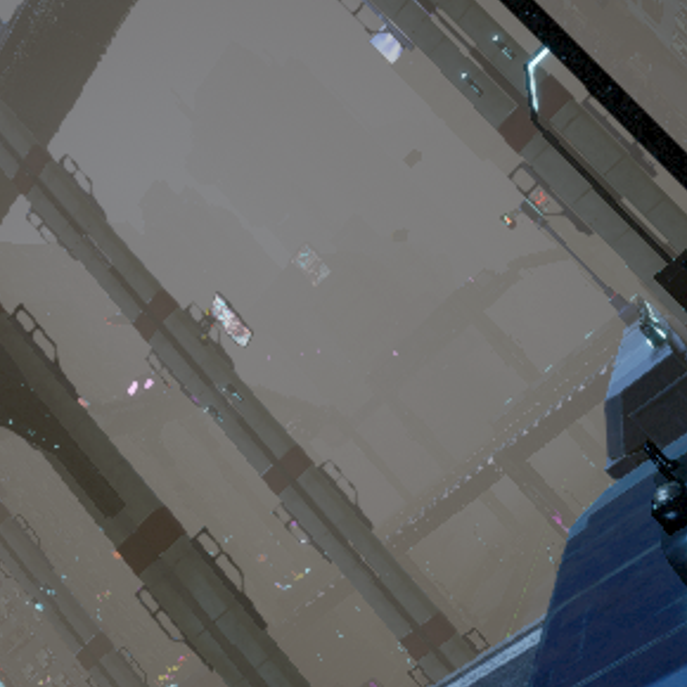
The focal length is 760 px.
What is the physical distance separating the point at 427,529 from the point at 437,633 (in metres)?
36.3

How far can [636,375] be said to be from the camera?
13.1 meters

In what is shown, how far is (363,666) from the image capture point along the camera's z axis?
74.5 meters

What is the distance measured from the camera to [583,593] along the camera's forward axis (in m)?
4.19

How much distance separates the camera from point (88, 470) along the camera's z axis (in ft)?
71.2

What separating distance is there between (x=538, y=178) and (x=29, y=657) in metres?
59.7

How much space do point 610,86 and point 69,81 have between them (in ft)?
132

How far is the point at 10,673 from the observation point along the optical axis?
63.5m

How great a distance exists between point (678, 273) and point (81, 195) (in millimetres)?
28043

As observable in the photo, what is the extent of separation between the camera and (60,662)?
61.2 m

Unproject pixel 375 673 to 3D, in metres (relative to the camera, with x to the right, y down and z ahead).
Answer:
(3.36, 34.86, 75.54)

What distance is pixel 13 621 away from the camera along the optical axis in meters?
62.8

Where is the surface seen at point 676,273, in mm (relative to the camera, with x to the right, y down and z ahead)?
(4965, -871, 12833)

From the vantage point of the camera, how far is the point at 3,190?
41.8 meters

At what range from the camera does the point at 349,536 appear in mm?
30931

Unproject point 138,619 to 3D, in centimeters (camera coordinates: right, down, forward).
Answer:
(-2104, 2838, 7197)
